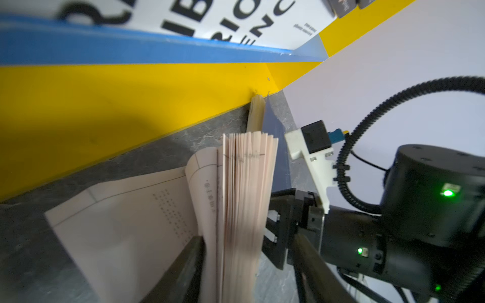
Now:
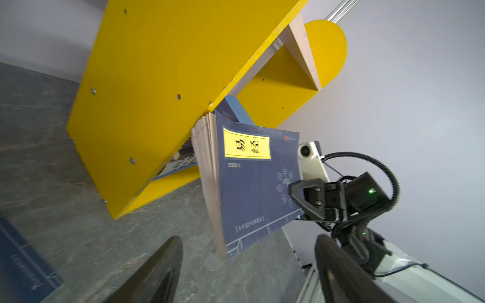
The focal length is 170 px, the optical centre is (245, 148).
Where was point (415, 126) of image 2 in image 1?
out of view
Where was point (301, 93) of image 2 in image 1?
out of view
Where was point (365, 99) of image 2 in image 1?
out of view
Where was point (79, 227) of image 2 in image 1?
out of view
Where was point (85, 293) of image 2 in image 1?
out of view
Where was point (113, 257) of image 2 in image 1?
out of view
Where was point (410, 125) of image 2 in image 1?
out of view
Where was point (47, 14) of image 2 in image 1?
out of view
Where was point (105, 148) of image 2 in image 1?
out of view
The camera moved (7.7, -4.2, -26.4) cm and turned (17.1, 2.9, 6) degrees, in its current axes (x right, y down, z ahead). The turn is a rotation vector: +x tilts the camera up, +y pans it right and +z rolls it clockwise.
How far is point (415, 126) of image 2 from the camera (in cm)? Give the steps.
Same point in image 1: out of view, so can't triangulate
Depth ~ 54.6 cm
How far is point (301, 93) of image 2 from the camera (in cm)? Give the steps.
Same point in image 1: out of view, so can't triangulate
Depth ~ 59.9 cm
